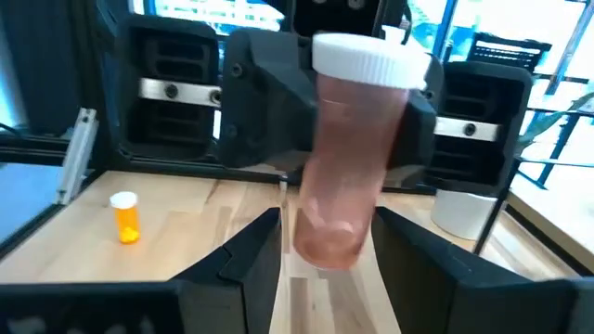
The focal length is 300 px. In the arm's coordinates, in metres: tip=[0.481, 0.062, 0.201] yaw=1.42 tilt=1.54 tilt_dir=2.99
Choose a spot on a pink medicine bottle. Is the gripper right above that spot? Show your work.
Pink medicine bottle: pixel (369, 69)
Spot straight below the gripper: (332, 218)
Error right in the picture ≈ 0.004 m
Error up in the picture ≈ 0.006 m
Picture right, in the arm's axes = (cos(yaw), sin(yaw)) = (cos(1.42), sin(1.42)) = (0.150, 0.989)
Picture up, in the arm's axes = (-sin(yaw), cos(yaw)) = (-0.989, 0.150)
Move = error right * picture right + error up * picture up = 0.004 * (0.150, 0.989) + 0.006 * (-0.989, 0.150) = (-0.005, 0.005) m
Target = tip + move = (0.481, 0.062) + (-0.005, 0.005) = (0.476, 0.067) m
Length of the move = sqrt((-0.005)^2 + 0.005^2) = 0.007 m
Lined up (within 0.02 m)? 0.007 < 0.02, so yes
